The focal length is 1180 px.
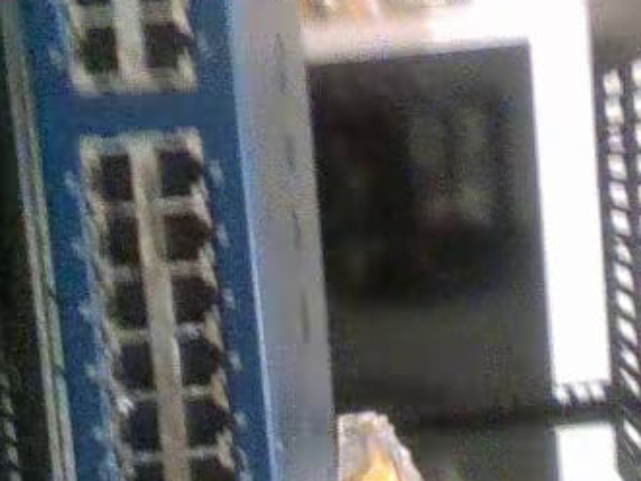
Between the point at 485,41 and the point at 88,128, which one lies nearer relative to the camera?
the point at 88,128

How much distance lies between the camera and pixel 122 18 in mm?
261

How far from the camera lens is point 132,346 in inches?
10.42

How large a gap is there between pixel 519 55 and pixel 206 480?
62.6 centimetres

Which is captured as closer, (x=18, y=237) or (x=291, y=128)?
(x=18, y=237)

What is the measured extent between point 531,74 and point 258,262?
612 millimetres

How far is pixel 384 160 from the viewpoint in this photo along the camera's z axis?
0.86 meters

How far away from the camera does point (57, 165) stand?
262 millimetres

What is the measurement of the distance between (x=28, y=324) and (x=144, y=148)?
45mm

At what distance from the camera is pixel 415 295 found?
878 mm

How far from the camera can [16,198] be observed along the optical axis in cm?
25.4

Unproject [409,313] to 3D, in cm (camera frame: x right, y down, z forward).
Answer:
(6.7, 5.4, 88.1)

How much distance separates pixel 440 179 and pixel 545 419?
0.669 ft

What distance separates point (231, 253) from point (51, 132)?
4.6 cm

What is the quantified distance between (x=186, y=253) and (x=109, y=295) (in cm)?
1.9

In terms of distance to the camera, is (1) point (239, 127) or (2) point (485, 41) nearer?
(1) point (239, 127)

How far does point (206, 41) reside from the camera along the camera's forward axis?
26.1cm

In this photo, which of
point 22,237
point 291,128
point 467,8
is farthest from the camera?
point 467,8

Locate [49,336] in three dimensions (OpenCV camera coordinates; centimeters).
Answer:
(-5.8, 2.1, 25.8)

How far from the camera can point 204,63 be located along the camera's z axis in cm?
26.1

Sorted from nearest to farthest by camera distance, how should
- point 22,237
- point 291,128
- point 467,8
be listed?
point 22,237, point 291,128, point 467,8

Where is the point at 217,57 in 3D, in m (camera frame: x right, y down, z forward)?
(-0.022, -0.039, 0.261)

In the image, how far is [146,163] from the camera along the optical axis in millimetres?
262
